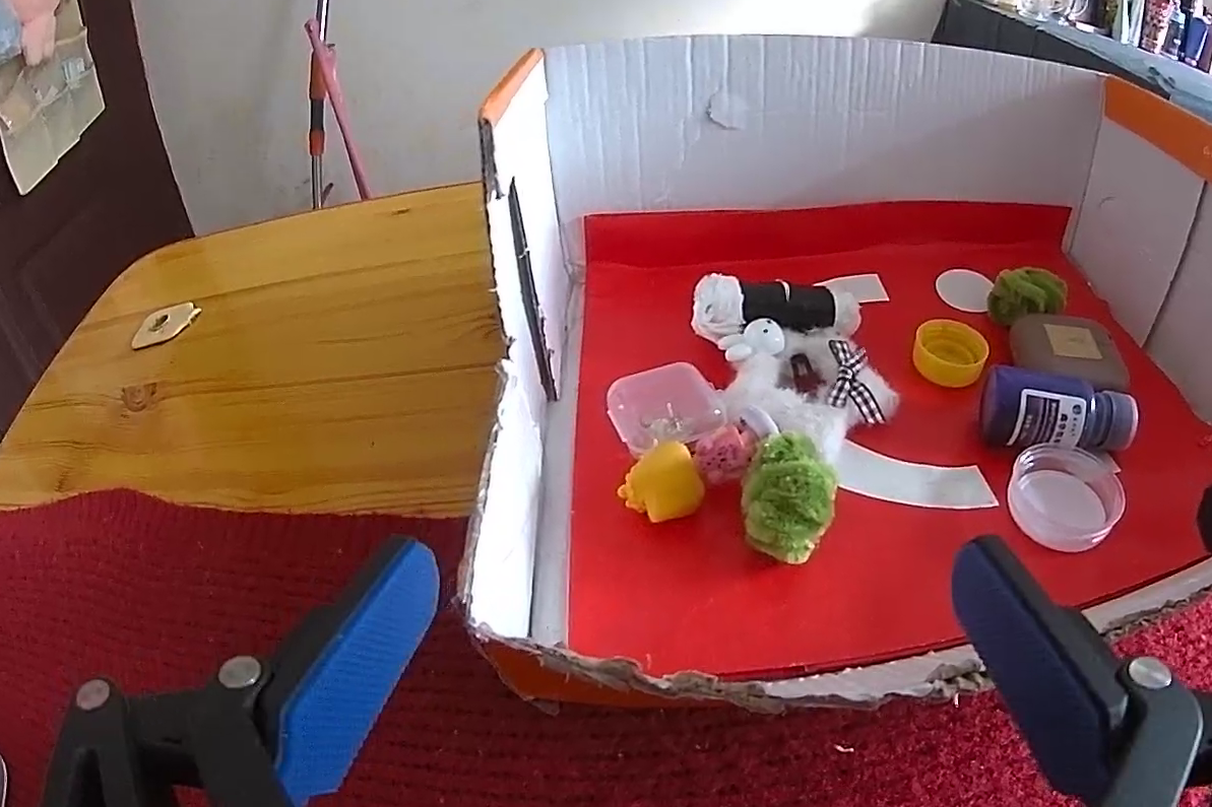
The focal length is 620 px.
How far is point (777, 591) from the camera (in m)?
0.16
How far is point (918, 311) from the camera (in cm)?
26.7
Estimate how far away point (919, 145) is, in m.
0.27
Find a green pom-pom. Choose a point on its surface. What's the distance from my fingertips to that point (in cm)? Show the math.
Where the fingertips would meet: at (692, 524), depth ≈ 13.1 cm
Green pom-pom: at (790, 484), depth ≈ 15.7 cm
Forward = object depth − fingertip depth = 15.7 − 13.1 = 2.6 cm
Right of the fingertips ≈ 2.5 cm
Down from the fingertips ≈ -0.3 cm
Distance = √(forward² + right² + down²) = √(2.6² + 2.5² + (-0.3)²) = 3.6 cm
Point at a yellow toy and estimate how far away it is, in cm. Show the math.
Location: (660, 484)
Edges: (639, 459), (692, 512)
Size in the image = √((692 − 639)² + (512 − 459)²) = 75 px
Physical size ≈ 2.2 cm
Depth = focal length × physical size ÷ size in the image = 620 × 2.2 ÷ 75 = 18.2 cm
